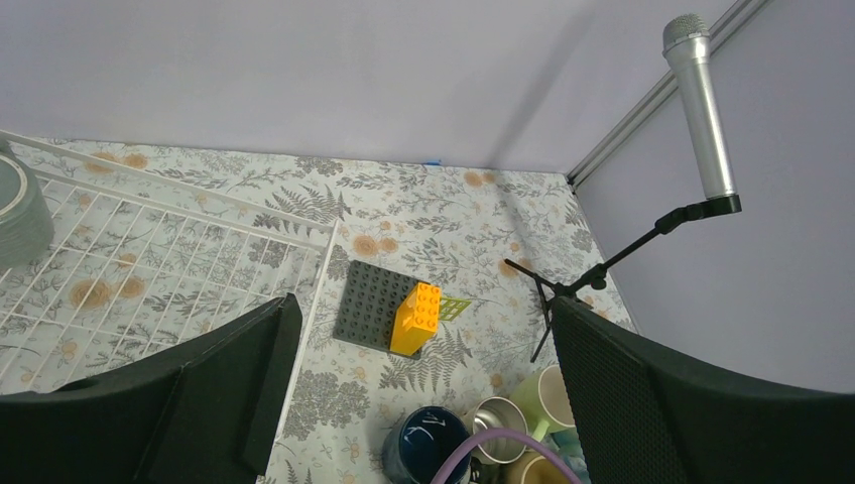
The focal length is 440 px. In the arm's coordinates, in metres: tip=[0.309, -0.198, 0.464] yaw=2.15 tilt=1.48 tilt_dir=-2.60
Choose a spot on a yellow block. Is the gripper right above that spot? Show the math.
Yellow block: at (416, 317)
Going straight down, the gripper lands at: (276, 469)
Gap right in the image ≈ 0.127 m
Gap up in the image ≈ 0.165 m
Image right, in the arm's axes = (cos(yaw), sin(yaw)) = (cos(2.15), sin(2.15)) = (-0.547, 0.837)
Image up, in the arm's axes = (-sin(yaw), cos(yaw)) = (-0.837, -0.547)
Move = gap right * image right + gap up * image up = 0.127 * (-0.547, 0.837) + 0.165 * (-0.837, -0.547) = (-0.208, 0.016) m
New position = tip + move = (0.309, -0.198) + (-0.208, 0.016) = (0.101, -0.182) m
Length of the move = sqrt((-0.208)^2 + 0.016^2) = 0.209 m
Lined up (within 0.02 m)? 0.209 >= 0.02, so no
